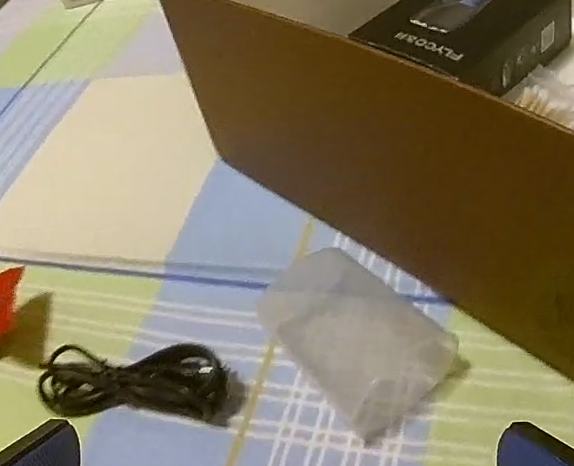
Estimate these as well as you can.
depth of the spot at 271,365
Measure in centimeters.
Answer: 27.9 centimeters
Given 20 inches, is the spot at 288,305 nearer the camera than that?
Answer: Yep
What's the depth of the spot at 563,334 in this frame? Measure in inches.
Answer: 8.8 inches
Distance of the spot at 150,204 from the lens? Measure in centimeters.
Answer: 36.6 centimeters
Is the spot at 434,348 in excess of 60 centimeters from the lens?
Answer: Nope
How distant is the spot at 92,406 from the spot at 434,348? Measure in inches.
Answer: 6.0 inches
